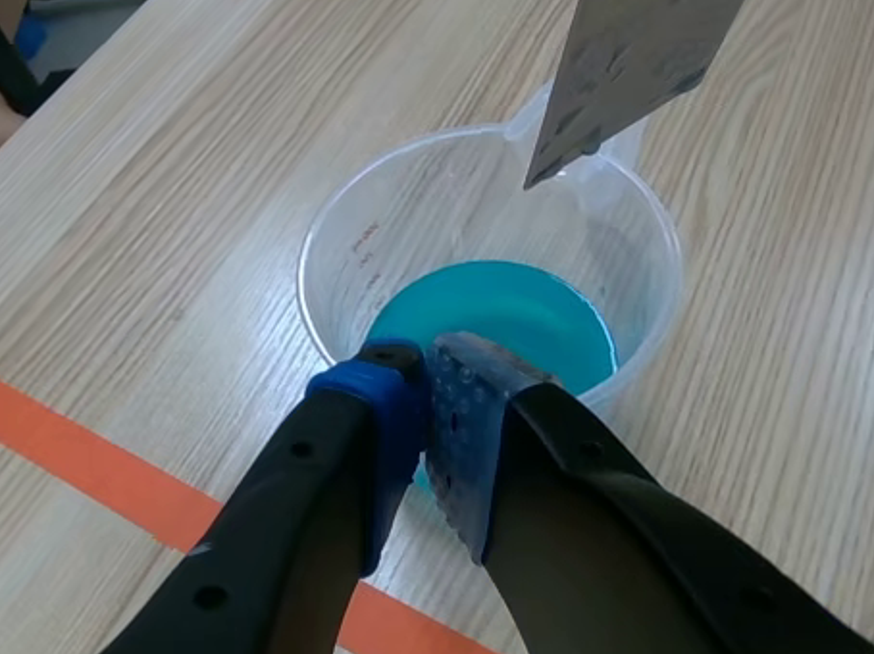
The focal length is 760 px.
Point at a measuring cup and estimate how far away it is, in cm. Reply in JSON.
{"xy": [441, 204], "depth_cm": 23.4}
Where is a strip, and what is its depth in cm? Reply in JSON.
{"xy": [399, 639], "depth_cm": 23.0}
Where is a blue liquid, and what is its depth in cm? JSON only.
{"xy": [518, 306], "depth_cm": 25.4}
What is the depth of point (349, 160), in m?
0.341
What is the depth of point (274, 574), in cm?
6.9
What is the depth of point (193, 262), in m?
0.323
